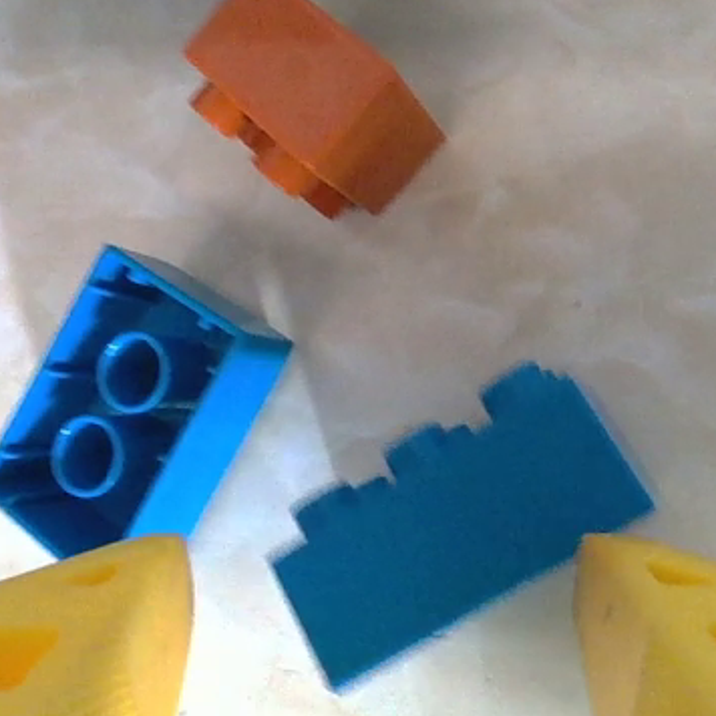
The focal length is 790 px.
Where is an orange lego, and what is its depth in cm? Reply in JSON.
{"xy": [336, 131], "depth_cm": 11.4}
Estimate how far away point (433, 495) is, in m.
0.108
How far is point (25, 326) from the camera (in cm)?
16.5
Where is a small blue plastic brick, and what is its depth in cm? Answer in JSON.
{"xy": [153, 379], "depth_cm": 13.3}
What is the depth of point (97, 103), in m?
0.169
